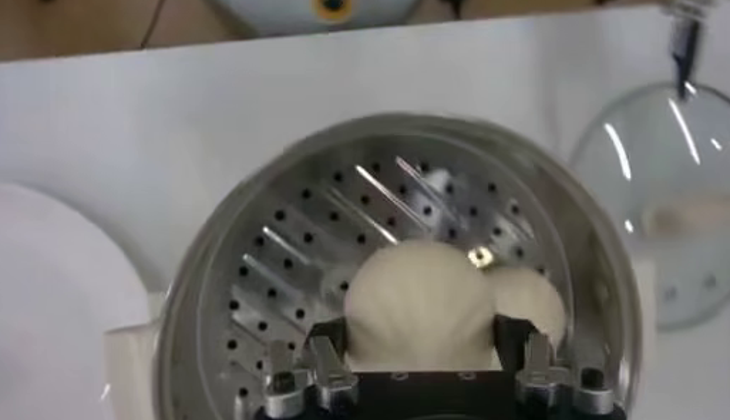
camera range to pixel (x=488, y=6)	1230 millimetres
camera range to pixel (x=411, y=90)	486 millimetres
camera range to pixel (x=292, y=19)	997 millimetres
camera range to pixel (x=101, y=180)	455 millimetres
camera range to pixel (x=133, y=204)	459 millimetres
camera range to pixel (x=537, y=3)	1245 millimetres
